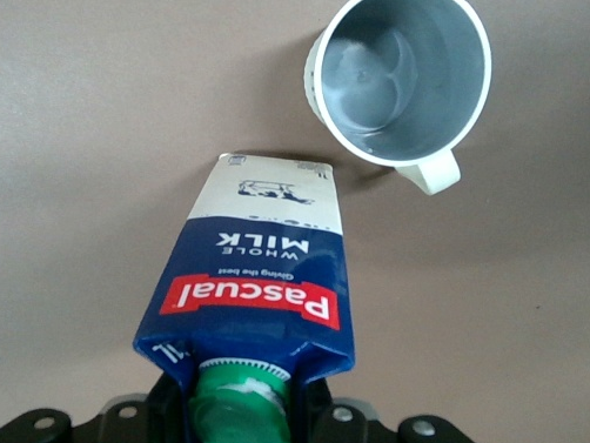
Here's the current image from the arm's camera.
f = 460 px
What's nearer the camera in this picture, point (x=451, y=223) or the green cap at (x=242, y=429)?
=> The green cap at (x=242, y=429), I think.
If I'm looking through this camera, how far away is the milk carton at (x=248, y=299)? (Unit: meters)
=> Maybe 0.141 m.
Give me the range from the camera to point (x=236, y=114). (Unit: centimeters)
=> Depth: 30.3 cm.
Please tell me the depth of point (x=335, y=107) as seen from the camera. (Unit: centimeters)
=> It's roughly 30.0 cm from the lens.
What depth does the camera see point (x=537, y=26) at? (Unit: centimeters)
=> Maybe 29.8 cm.
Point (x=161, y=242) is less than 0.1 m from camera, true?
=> No
